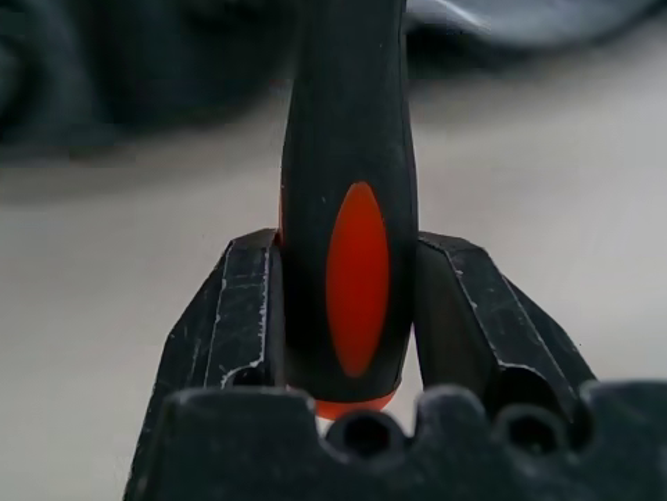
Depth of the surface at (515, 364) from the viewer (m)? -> 0.066 m.
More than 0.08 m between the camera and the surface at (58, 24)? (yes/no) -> Yes.
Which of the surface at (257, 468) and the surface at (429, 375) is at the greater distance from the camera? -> The surface at (429, 375).
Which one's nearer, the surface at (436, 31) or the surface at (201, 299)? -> The surface at (201, 299).
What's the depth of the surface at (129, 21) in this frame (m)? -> 0.175 m.
